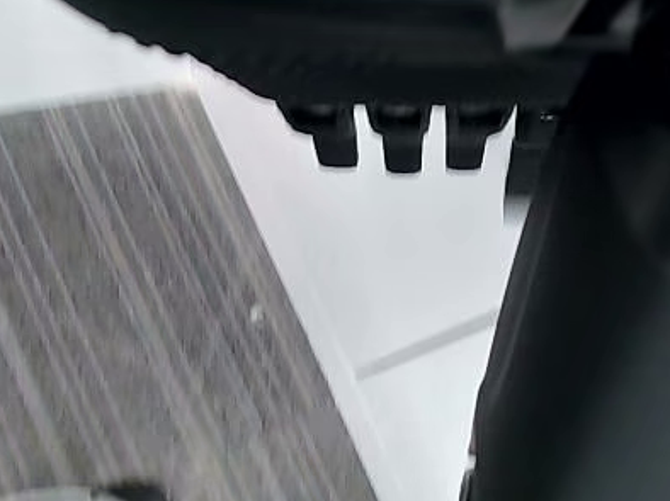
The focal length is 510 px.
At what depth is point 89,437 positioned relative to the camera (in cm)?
56.4

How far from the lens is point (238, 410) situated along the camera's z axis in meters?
0.610

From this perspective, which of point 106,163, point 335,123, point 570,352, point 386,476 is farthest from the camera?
point 106,163

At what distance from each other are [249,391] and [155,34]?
59.4 cm

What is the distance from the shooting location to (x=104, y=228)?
2.114 ft

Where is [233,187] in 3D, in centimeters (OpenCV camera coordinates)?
(-12.8, -8.1, 70.4)

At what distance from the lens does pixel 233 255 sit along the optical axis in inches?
26.51

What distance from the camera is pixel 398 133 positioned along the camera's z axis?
0.490 ft

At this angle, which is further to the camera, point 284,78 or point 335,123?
point 335,123

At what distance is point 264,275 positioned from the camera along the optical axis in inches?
26.37

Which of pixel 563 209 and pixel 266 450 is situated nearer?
pixel 563 209

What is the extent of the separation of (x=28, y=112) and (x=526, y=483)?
673 mm

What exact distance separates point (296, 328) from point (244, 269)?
99 mm

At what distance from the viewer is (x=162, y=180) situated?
2.238ft

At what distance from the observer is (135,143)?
27.21 inches

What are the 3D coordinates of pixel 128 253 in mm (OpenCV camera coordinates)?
(-233, 6, 641)

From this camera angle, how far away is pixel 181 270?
64.9 centimetres

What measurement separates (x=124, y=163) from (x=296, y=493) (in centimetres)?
44.4

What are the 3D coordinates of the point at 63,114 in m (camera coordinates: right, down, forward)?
(-0.310, -0.157, 0.676)

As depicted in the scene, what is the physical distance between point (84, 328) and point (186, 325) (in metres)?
0.099

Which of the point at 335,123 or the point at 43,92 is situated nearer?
the point at 335,123

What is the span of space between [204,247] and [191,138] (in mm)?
149

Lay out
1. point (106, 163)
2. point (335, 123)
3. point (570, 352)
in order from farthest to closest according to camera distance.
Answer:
point (106, 163) → point (335, 123) → point (570, 352)
